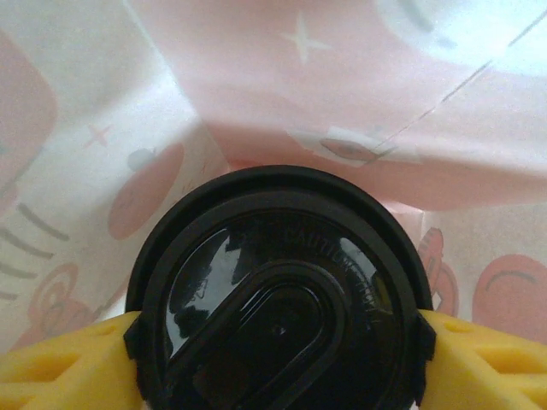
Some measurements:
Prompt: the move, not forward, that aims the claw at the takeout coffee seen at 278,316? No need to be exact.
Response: The move is 0.00 metres to the left and 0.01 metres up.

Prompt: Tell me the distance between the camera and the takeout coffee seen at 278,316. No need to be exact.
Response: Somewhere near 0.08 metres.

